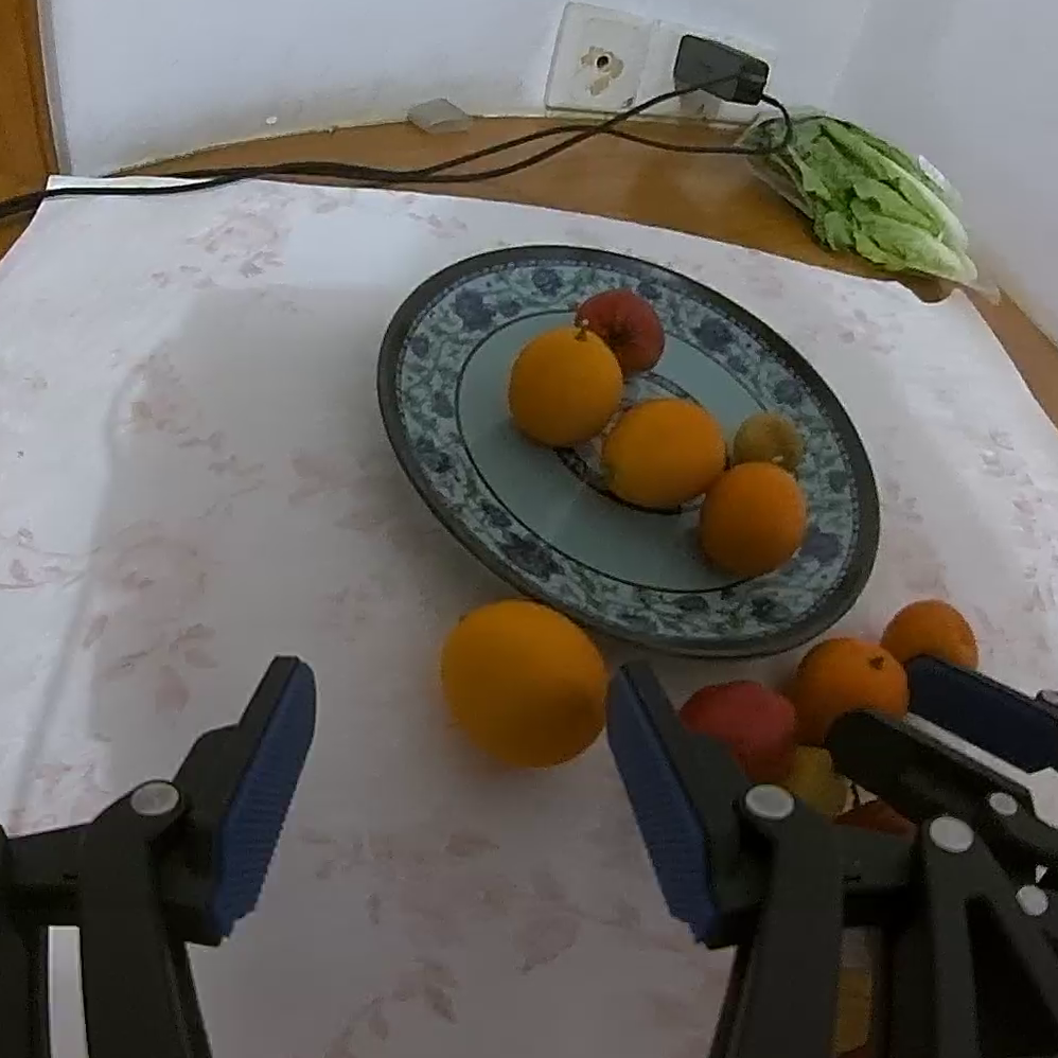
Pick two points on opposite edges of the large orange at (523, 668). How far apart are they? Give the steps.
True size ≈ 3.5 cm
Edges: (523, 601), (523, 765)
Apparent size = 765 − 601 = 164 px
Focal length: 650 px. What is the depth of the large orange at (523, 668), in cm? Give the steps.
Distance from the camera = focal length × true size / apparent size = 650 × 3.5 / 164 = 13.9 cm
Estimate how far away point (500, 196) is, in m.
0.315
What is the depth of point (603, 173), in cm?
35.8
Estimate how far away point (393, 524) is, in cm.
17.6
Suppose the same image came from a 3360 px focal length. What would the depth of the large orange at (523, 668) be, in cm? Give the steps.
Distance from the camera = focal length × true size / apparent size = 3360 × 3.5 / 164 = 71.7 cm
